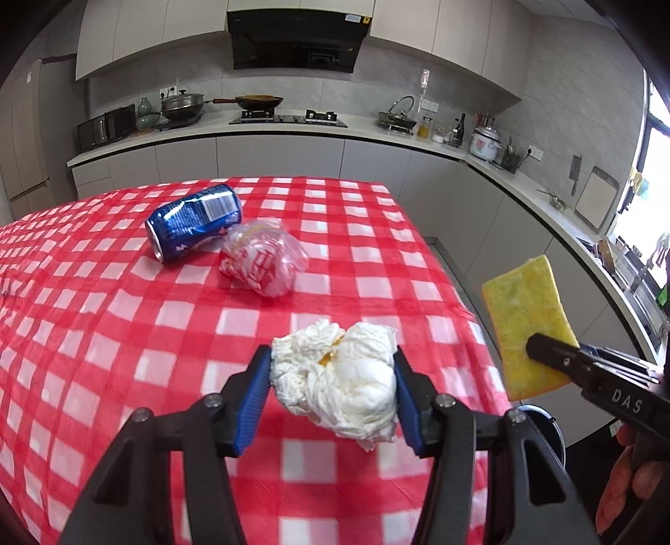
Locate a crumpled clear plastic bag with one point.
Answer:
(264, 264)

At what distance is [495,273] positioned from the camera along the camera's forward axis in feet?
4.294

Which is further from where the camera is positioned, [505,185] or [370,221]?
[505,185]

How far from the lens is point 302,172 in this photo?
148.6 centimetres

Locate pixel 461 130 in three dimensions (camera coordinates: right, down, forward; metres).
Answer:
(1.084, -1.253, 1.565)

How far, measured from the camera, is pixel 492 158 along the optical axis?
1507mm

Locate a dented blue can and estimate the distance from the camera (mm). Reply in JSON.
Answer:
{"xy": [193, 222], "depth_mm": 236}

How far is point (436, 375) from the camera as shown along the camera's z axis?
193 millimetres

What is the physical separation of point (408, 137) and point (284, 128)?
85.4cm

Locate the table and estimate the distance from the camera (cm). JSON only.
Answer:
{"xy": [126, 336], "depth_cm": 18.0}

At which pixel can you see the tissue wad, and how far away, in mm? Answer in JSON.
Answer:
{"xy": [339, 377], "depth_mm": 94}

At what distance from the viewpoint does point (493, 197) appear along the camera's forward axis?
4.085ft

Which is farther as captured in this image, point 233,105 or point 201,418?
point 233,105

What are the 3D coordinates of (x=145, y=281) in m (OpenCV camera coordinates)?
(-0.197, -0.005, 0.228)

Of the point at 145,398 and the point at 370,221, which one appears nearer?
the point at 145,398

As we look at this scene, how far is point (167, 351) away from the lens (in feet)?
0.590

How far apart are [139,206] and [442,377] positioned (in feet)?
1.688

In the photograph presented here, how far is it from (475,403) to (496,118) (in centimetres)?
257.2

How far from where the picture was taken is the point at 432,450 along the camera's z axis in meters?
0.060

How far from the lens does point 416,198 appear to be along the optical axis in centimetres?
169.2

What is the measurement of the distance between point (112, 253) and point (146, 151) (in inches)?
59.58
